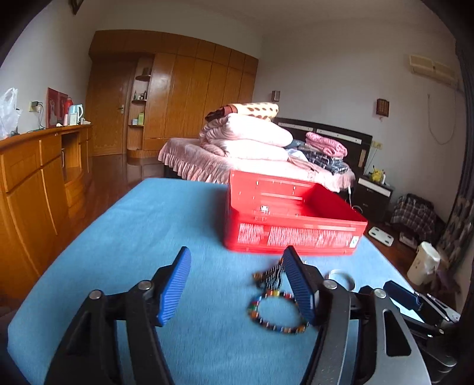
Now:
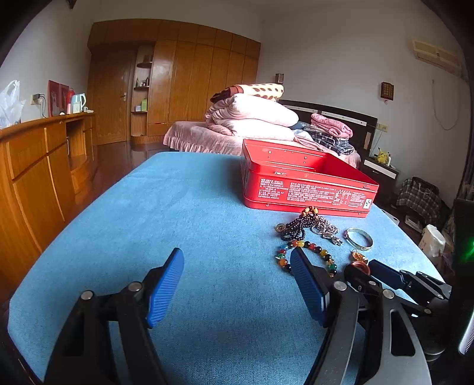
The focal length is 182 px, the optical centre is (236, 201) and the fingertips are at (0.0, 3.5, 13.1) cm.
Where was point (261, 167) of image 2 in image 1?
[241, 213]
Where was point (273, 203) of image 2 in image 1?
[253, 247]
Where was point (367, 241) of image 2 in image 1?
[349, 284]
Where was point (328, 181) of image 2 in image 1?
[312, 222]
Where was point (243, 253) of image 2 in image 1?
[216, 303]
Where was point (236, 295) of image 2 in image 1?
[205, 345]
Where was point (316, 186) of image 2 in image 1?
[299, 229]
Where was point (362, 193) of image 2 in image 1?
[348, 232]
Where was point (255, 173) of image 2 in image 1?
[234, 218]
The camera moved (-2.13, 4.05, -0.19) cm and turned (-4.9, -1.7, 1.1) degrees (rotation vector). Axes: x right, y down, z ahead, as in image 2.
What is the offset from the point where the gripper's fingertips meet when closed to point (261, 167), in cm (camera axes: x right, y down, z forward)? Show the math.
Same point in image 1: (241, 213)
Lens distortion: small
With the camera's turn undone = (241, 213) rotated by (4.9, 1.7, -1.1) degrees = (246, 197)
Shift in y = 197 - 167 = 30 px
Pixels from centre = 197 - 201 = -4 px
Depth = (focal length × move down - pixels from centre × move ahead) / shift = (182 × 4.05 - (-4) × (-0.19)) / 30 = (737.1 - 0.76) / 30 = 736.34 / 30 = 24.5 cm
Right of the camera = (x - centre x) × depth / focal length = (261 - 236) × 24.5 / 182 = 3.4 cm
Down from the camera = (y - centre y) × depth / focal length = (167 - 201) × 24.5 / 182 = -4.6 cm
Offset = (right, down, depth) - fingertips = (3.4, -4.6, 24.5) - (0.0, 3.5, 13.1) = (3.4, -8.1, 11.4) cm
Between the fingers? no
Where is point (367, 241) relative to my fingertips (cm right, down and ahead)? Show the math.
Same point in image 1: (349, 284)
Lens distortion: too large to triangulate
Depth by eye ≈ 21.7 cm
Right of the camera ≈ 19.5 cm
Down from the camera ≈ 6.0 cm
Offset = (right, down, depth) - fingertips = (19.5, 6.0, 21.7) - (0.0, 3.5, 13.1) = (19.5, 2.5, 8.6) cm
Between the fingers? no
